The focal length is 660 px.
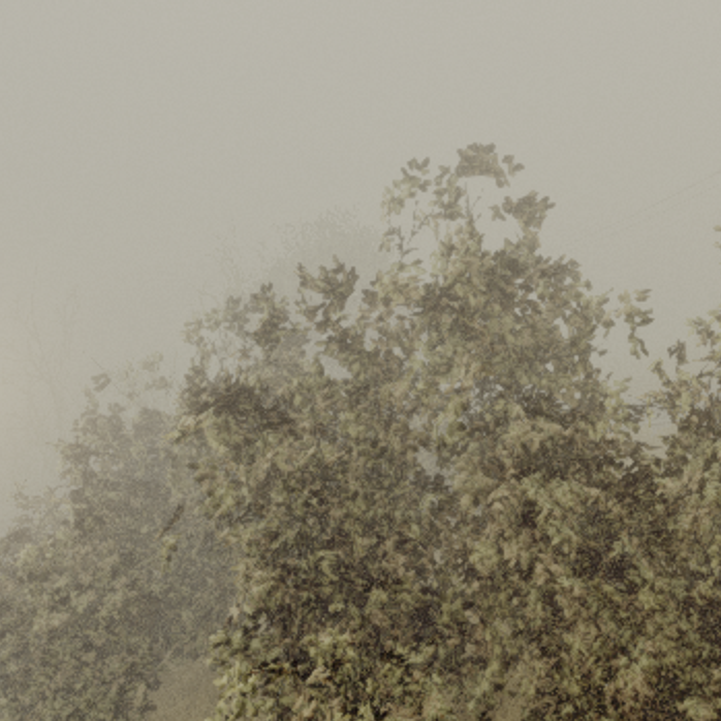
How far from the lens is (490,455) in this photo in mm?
7680

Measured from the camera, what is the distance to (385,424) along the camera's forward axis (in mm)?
8784

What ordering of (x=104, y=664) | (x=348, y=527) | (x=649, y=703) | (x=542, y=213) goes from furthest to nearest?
(x=104, y=664)
(x=542, y=213)
(x=348, y=527)
(x=649, y=703)

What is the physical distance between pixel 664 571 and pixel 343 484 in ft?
12.1

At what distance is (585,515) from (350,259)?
88.0 feet

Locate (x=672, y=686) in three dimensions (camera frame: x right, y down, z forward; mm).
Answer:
(3177, 3252, 6681)

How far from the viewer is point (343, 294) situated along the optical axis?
8355 mm

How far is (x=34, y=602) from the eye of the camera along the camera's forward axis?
11.9 metres

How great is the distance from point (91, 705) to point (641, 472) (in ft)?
31.0

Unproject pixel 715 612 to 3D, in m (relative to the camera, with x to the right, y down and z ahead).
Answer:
(3.71, 2.59, 6.74)

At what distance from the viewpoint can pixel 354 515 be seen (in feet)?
26.2

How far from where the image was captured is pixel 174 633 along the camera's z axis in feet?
45.9

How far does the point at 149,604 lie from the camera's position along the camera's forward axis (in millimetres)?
12803

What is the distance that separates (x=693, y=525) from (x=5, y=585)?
11.4 meters

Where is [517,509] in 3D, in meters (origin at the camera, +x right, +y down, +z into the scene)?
(1.91, 1.73, 7.87)

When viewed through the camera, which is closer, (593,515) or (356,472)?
(593,515)

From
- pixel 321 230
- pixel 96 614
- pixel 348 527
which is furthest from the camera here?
pixel 321 230

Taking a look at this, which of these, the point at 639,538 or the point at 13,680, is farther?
the point at 13,680

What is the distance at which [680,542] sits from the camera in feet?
22.2

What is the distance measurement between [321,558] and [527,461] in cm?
264

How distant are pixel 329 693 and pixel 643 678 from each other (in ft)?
11.5

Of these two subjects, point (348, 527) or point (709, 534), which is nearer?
point (709, 534)

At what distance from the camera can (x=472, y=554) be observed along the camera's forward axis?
757 centimetres
